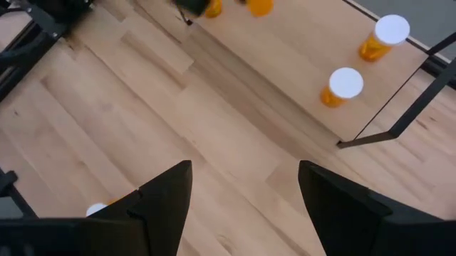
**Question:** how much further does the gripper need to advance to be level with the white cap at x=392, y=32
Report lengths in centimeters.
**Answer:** 25.6 centimeters

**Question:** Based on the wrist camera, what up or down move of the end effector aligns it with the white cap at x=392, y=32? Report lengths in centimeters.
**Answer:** Up by 7.0 centimeters

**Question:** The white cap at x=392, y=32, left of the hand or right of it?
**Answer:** Right

